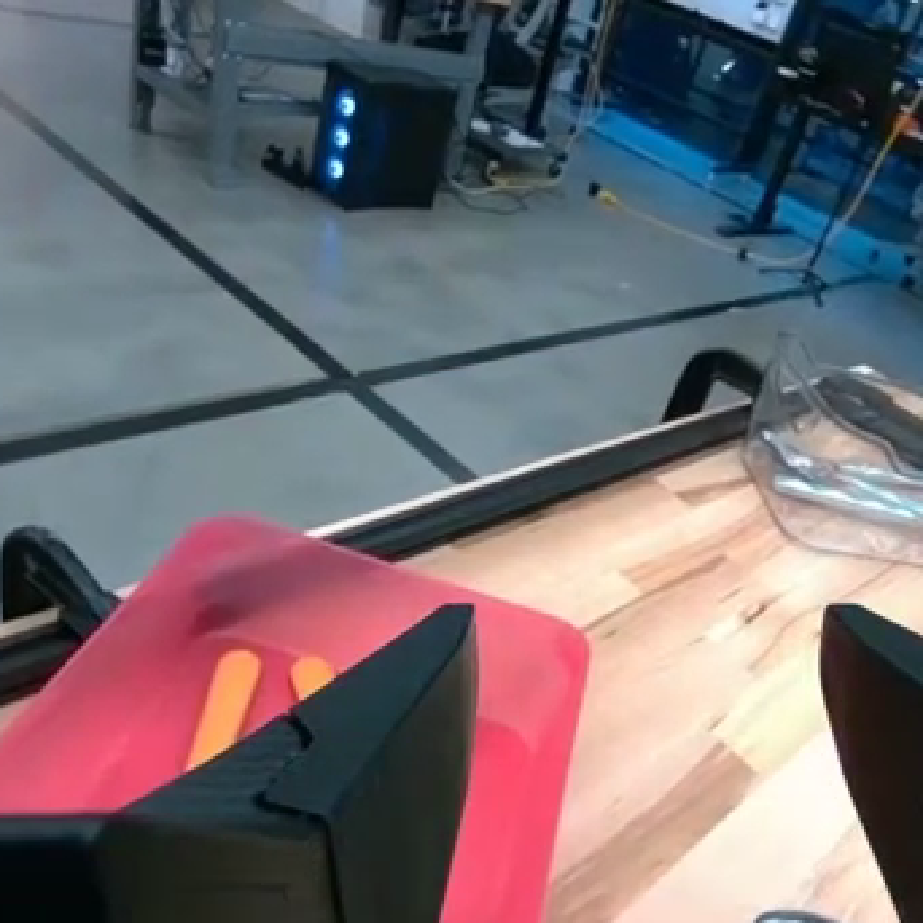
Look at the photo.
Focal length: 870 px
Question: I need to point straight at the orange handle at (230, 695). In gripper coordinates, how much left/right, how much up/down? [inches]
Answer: Left 6.4 in, down 6.3 in

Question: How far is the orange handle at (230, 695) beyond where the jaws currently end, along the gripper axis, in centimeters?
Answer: 23.4 cm

